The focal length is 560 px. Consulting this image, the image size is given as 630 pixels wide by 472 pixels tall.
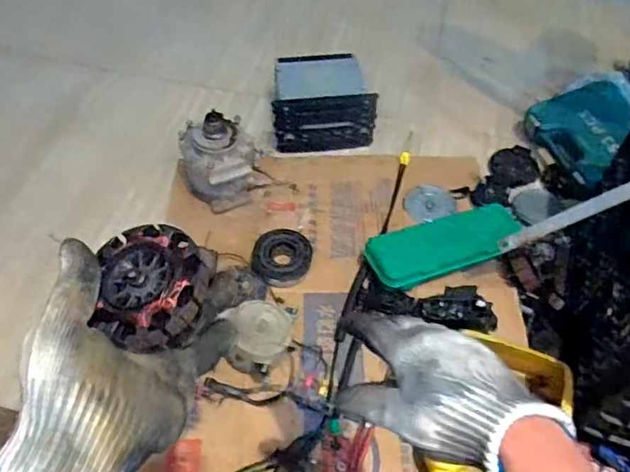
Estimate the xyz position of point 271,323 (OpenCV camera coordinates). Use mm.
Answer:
(-68, 137, 881)

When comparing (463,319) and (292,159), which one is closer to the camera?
(463,319)

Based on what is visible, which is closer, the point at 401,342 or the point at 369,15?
the point at 401,342

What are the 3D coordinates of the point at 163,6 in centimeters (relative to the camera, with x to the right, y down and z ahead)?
(-43.4, -65.8, 161.1)

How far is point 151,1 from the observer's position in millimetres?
1636

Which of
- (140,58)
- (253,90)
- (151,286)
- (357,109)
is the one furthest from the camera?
(140,58)

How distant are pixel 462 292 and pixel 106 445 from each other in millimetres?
723

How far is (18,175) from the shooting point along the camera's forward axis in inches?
46.24

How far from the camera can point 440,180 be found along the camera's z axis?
44.67 inches

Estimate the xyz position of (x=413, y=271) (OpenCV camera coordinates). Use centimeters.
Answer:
(16.6, 5.9, 94.9)

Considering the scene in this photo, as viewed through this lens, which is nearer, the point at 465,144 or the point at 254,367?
the point at 254,367

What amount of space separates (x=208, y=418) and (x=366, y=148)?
663 mm

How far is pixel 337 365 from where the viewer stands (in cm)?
90.4

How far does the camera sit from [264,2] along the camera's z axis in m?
1.617

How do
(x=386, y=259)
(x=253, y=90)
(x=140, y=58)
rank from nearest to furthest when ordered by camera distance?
1. (x=386, y=259)
2. (x=253, y=90)
3. (x=140, y=58)

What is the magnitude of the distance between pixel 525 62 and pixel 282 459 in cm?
118.1

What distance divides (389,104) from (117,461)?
1129 millimetres

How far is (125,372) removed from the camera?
1.018 ft

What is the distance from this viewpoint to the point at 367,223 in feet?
3.535

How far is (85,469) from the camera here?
0.937ft

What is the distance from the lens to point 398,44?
5.027ft

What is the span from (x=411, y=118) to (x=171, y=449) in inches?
33.41

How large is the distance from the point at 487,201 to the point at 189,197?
586mm
